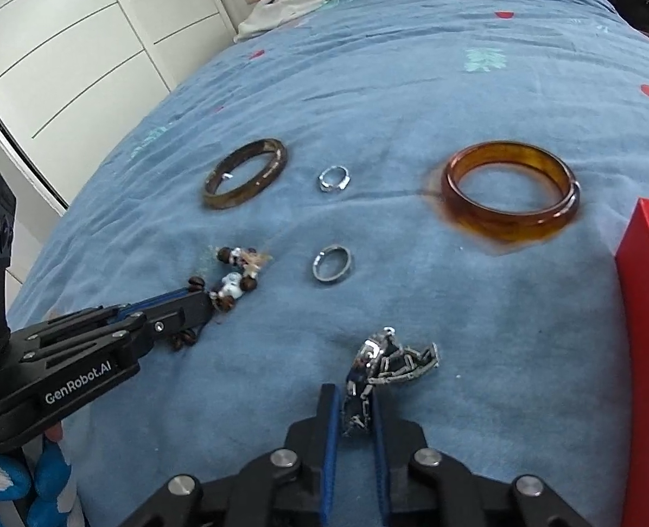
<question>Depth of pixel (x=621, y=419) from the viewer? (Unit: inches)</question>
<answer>about 2.7 inches</answer>
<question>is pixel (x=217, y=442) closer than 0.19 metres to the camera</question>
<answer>yes</answer>
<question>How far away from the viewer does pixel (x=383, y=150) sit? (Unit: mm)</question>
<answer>about 207 millimetres</answer>
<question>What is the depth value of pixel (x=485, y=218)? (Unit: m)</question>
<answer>about 0.141 metres</answer>
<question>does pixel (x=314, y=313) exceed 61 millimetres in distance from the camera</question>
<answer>yes</answer>
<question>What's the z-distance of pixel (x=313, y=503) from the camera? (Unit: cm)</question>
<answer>about 6.2 centimetres</answer>
